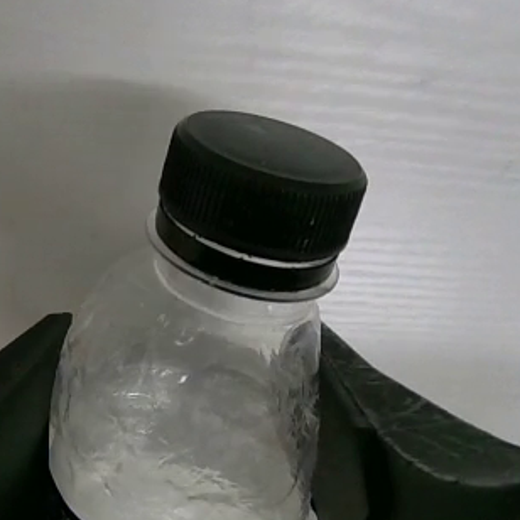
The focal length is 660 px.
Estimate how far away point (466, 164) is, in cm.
16.4
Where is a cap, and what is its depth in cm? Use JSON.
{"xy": [259, 191], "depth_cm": 9.6}
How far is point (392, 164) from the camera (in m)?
0.162
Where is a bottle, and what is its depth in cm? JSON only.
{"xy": [183, 407], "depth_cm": 10.7}
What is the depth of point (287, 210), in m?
0.097
